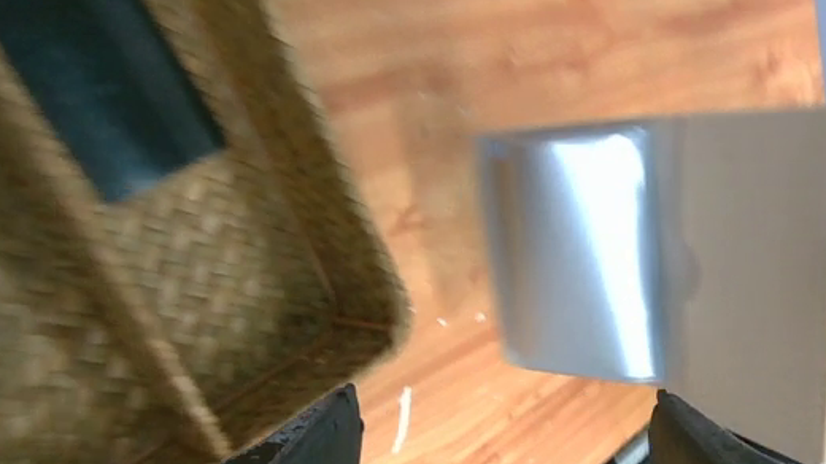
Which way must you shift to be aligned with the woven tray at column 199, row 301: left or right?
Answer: left
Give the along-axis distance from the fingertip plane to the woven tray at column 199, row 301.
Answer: ~9.9 cm
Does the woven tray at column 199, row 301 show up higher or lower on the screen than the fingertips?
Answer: higher
